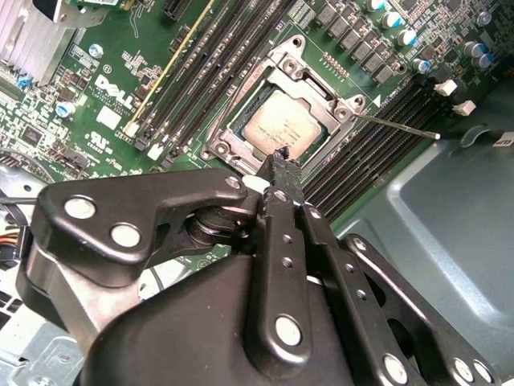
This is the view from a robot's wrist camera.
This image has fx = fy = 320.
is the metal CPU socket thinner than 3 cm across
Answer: no
